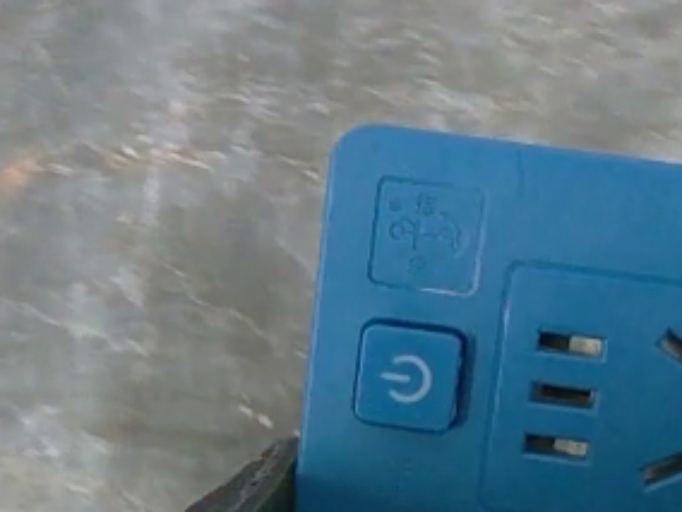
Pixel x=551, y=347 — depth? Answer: Relative to the camera, pixel x=551, y=347 sits at a depth of 122 mm.
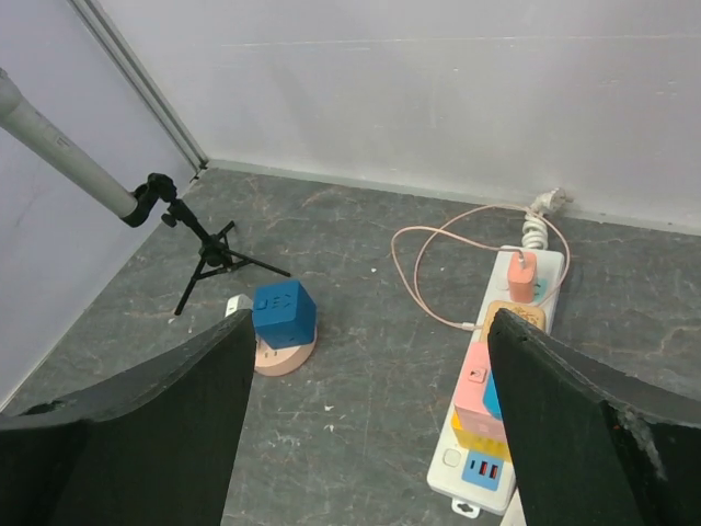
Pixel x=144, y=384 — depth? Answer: Relative to the camera, pixel x=144, y=384 sits at a depth of 90 mm.
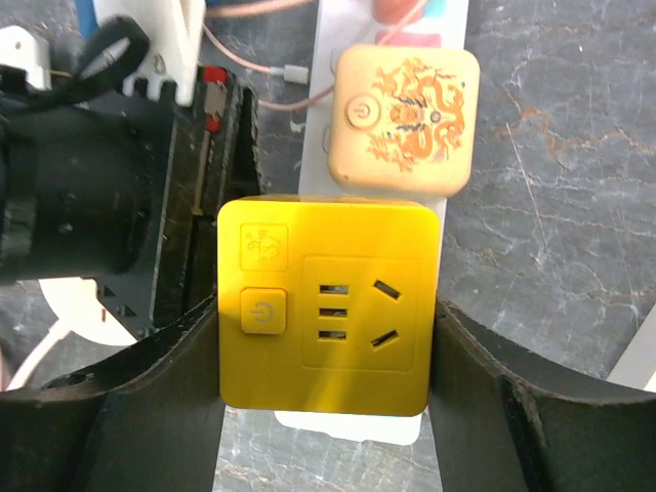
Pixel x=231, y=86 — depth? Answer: Relative to the camera, pixel x=231, y=86 sits at a depth of 143 mm.
